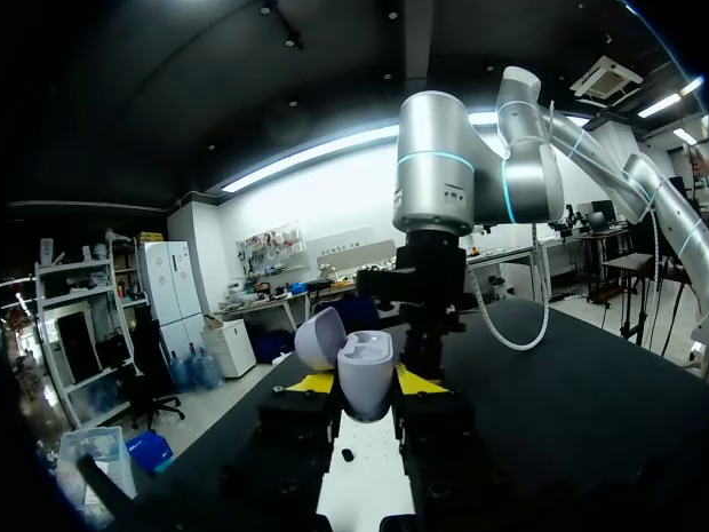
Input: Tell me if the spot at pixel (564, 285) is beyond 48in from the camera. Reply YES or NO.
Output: YES.
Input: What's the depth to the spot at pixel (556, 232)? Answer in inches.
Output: Maybe 87.9in.
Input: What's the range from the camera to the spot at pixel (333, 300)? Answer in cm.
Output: The depth is 283.8cm.
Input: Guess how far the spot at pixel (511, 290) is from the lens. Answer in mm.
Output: 2818mm or so.
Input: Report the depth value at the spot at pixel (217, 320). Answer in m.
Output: Maybe 2.368m.
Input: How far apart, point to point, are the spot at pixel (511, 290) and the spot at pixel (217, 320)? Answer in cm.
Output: About 375.8cm, straight-line.
